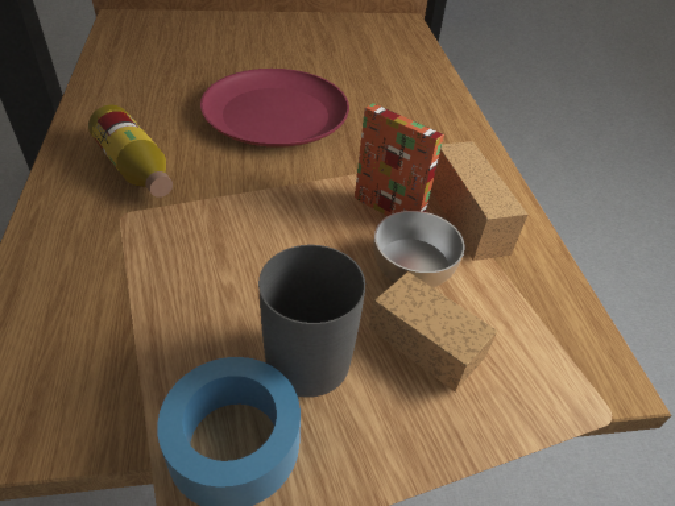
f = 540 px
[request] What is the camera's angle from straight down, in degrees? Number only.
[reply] 45
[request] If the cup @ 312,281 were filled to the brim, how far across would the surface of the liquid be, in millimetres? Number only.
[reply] 88
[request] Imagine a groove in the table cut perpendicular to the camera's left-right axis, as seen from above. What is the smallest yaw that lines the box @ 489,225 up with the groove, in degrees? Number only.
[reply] 18
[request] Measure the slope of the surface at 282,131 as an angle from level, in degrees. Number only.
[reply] 0
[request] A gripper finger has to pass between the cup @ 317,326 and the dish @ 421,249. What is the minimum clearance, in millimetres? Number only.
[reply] 87
